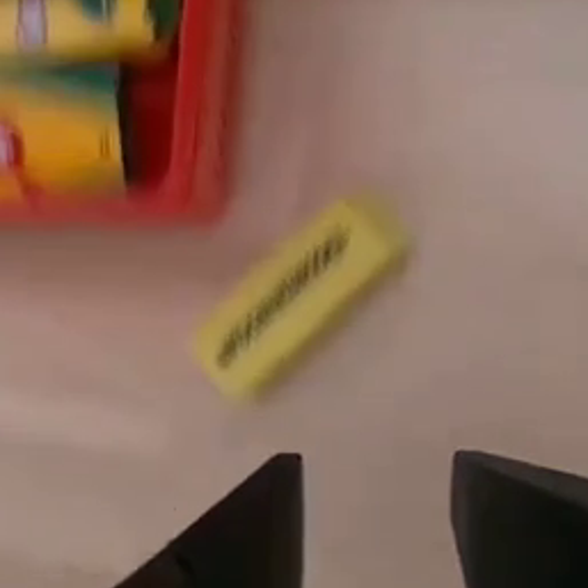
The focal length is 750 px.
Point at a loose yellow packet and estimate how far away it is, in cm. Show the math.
Location: (300, 296)
Edge pixels: (209, 375), (389, 209)
Apparent size = sqrt((389 - 209)**2 + (375 - 209)**2) = 245 px
Actual size ~ 6.1 cm
Depth = focal length * actual size / apparent size = 750 * 6.1 / 245 = 18.7 cm
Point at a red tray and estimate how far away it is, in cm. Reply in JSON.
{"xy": [197, 170], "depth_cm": 17.7}
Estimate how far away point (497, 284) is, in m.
0.181
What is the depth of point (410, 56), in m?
0.190
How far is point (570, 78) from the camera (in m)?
0.181
